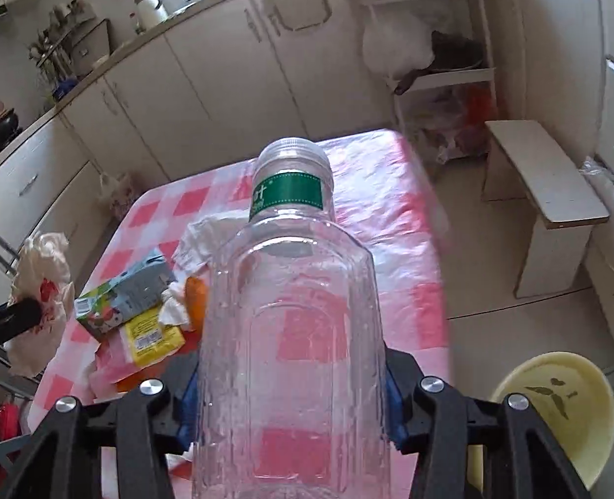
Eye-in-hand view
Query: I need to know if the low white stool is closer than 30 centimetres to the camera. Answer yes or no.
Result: No
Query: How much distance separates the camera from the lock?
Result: Lock not found
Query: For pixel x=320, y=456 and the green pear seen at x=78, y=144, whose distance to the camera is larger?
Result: Not in frame
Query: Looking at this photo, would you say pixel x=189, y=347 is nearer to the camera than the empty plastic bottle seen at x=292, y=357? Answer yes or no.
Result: No
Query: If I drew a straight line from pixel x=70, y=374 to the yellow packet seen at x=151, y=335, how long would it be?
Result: Approx. 17.8 centimetres
